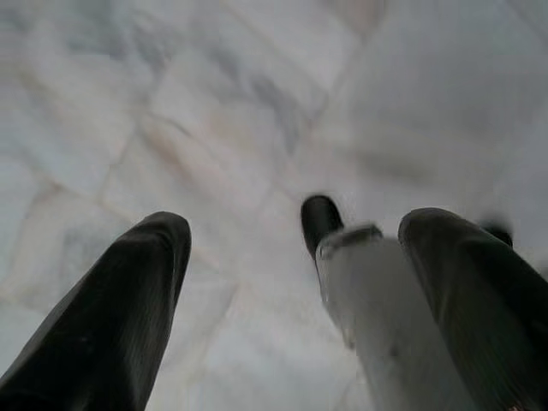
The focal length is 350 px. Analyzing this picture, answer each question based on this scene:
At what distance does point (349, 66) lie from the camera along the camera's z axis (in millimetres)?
601

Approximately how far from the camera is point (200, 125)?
0.627m

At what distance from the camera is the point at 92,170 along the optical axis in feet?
2.122

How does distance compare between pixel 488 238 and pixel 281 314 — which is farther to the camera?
pixel 281 314

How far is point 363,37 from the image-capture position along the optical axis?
23.53 inches

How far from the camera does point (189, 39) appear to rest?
0.619 metres

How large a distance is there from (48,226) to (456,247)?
2.471ft

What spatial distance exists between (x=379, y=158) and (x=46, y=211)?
62.5 cm

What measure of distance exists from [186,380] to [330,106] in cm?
57.4

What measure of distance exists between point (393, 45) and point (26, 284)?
2.670ft

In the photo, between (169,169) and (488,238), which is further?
(169,169)

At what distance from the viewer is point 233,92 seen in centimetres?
61.9

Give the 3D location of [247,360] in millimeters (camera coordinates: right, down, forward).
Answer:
(-55, 290, 649)

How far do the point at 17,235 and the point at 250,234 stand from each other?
0.453 metres

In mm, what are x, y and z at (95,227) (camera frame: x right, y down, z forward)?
(-343, 41, 653)

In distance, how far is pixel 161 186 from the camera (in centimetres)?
63.9

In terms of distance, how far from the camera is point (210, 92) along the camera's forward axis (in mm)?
622

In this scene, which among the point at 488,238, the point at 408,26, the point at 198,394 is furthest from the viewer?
the point at 198,394

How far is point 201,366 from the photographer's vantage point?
0.657m

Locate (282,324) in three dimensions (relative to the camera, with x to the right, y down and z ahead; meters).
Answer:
(0.008, 0.219, 0.638)

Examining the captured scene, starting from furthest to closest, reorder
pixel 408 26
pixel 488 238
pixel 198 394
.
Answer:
pixel 198 394, pixel 408 26, pixel 488 238

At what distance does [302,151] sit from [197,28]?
28.8cm

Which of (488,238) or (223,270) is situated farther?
(223,270)
